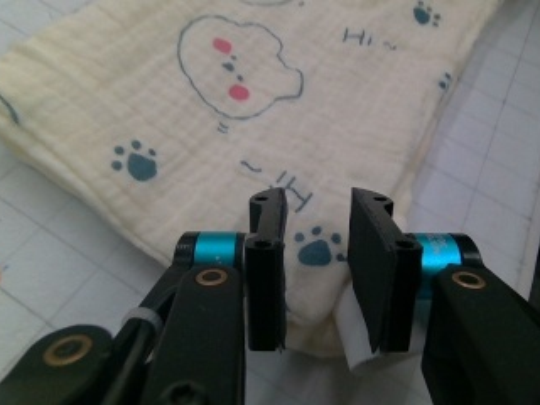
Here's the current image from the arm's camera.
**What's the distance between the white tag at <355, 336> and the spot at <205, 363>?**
about 1.8 inches

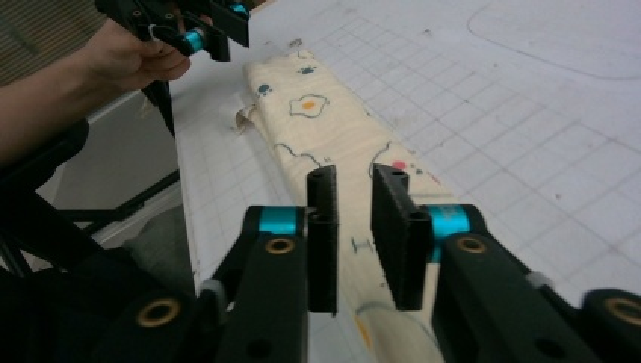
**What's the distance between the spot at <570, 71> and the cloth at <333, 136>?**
about 5.9 inches

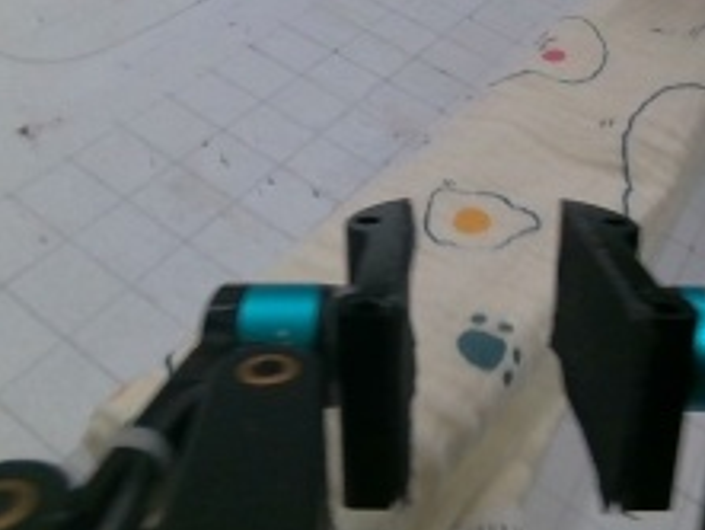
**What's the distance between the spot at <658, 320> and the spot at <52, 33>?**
about 9.3 inches

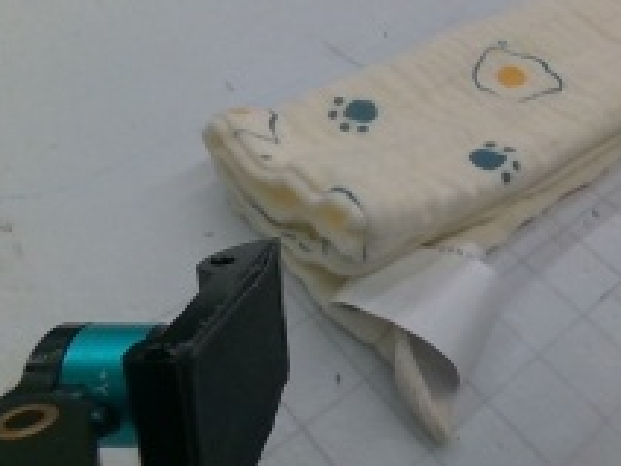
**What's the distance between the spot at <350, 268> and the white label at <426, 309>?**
about 0.8 inches

